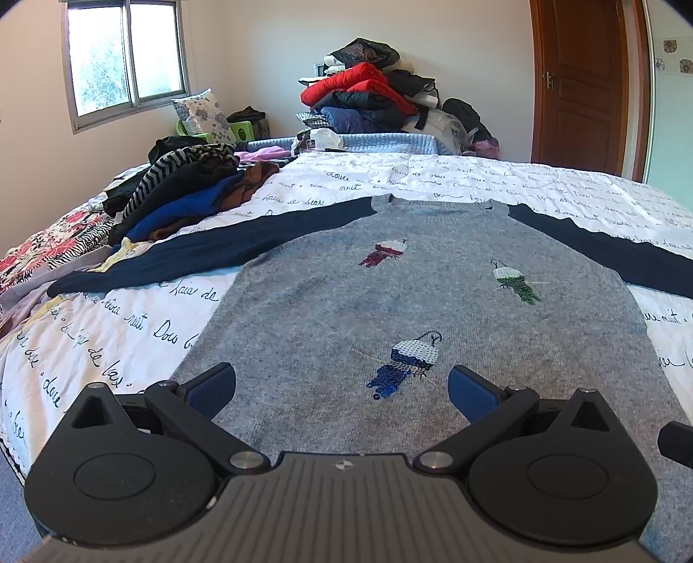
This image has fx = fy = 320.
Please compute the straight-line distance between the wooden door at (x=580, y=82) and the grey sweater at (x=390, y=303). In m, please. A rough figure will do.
~2.75m

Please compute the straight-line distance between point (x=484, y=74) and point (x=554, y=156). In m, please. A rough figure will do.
~0.85m

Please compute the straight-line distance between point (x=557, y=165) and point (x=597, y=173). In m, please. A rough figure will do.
~1.90m

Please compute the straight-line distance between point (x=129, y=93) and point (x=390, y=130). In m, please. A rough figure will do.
~1.82m

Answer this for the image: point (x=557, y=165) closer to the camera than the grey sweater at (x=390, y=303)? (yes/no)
No.

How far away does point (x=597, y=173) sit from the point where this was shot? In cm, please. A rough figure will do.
Estimated at 62cm.

